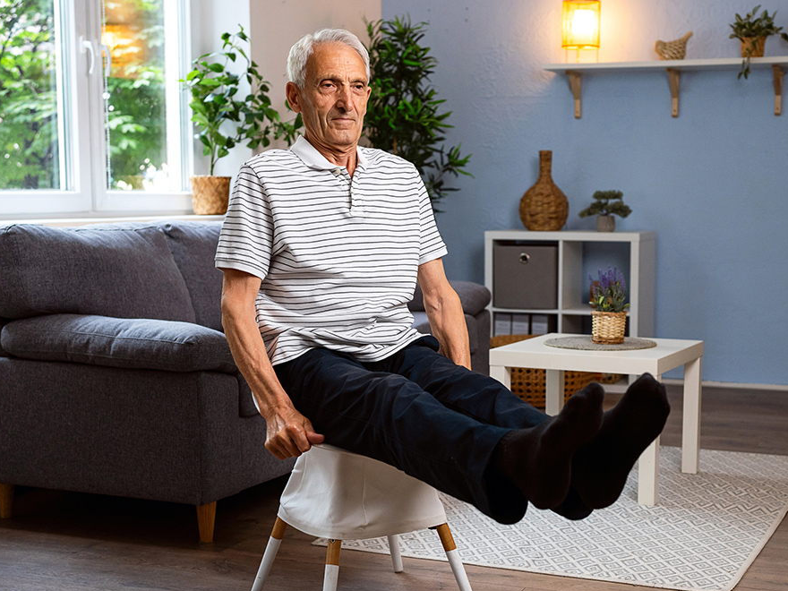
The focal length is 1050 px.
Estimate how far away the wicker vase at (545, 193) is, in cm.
500.0
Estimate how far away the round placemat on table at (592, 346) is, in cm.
325.2
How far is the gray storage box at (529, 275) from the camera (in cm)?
492.6
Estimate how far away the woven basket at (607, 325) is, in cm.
324.6
